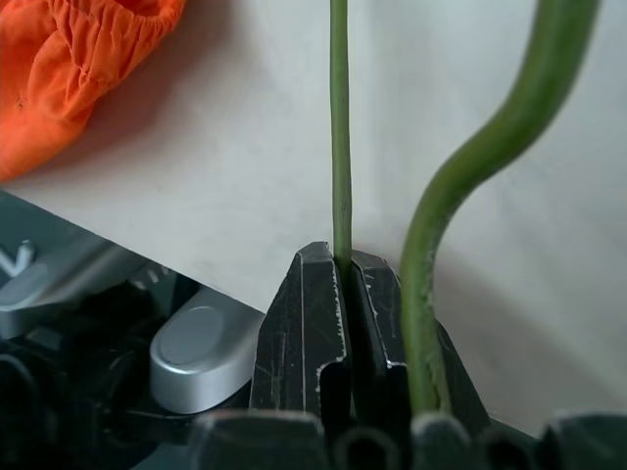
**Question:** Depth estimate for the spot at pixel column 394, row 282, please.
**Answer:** Roughly 7.0 centimeters

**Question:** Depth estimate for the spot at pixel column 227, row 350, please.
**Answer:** Roughly 28.1 centimeters

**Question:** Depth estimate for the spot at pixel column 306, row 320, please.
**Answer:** Roughly 6.4 centimeters

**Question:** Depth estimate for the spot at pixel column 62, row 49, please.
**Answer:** Roughly 11.9 centimeters

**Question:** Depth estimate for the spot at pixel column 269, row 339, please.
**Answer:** Roughly 6.5 centimeters

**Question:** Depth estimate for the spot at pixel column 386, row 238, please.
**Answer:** Roughly 11.1 centimeters

